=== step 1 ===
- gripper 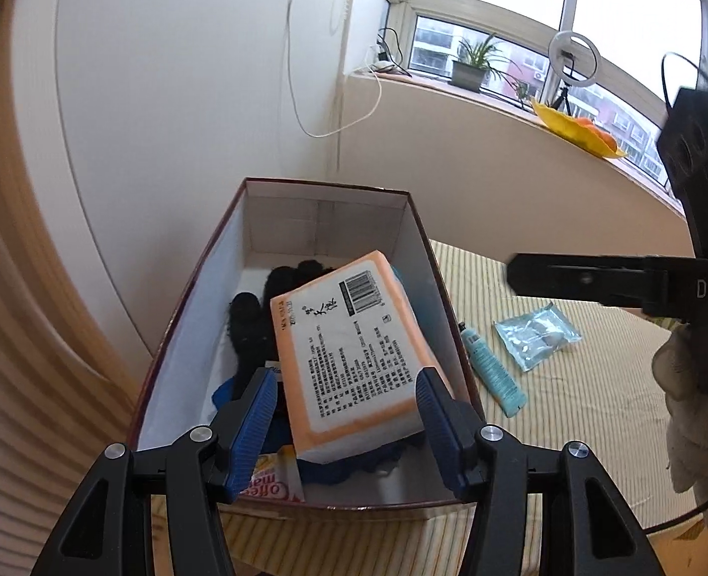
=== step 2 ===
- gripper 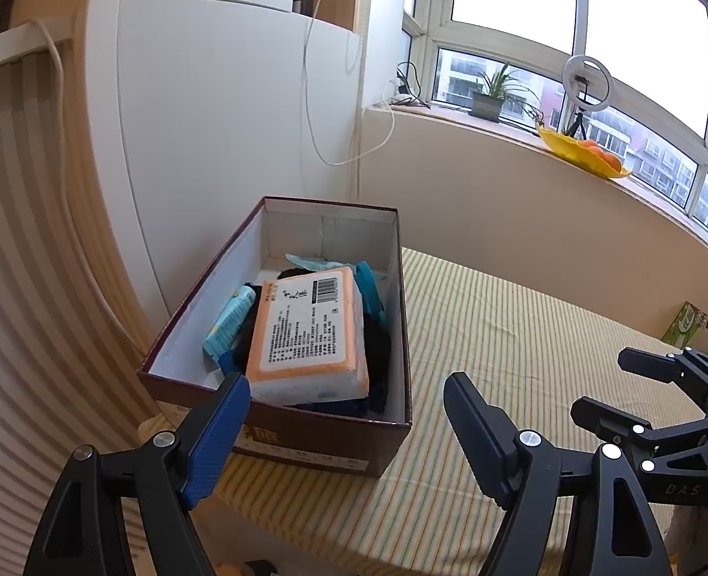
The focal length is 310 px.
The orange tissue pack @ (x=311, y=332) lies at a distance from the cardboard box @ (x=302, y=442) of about 7.9 cm.
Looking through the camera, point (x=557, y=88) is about 92.2 cm away.
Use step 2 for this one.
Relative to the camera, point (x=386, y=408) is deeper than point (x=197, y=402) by 8.4 cm.
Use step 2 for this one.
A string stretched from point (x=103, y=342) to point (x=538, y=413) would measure 61.3 cm.
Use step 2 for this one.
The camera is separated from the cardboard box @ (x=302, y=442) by 19.2 cm.
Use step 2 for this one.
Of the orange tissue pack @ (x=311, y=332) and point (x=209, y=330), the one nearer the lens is the orange tissue pack @ (x=311, y=332).
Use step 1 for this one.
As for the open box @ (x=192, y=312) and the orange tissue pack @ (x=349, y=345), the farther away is the open box.
